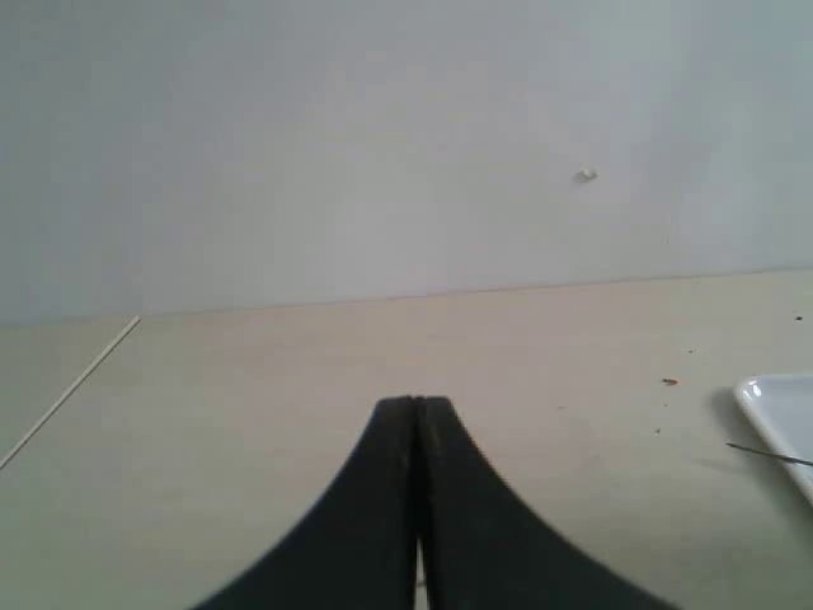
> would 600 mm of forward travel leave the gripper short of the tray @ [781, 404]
No.
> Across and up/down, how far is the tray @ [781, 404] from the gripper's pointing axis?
Move 277 mm to the right and 181 mm down.
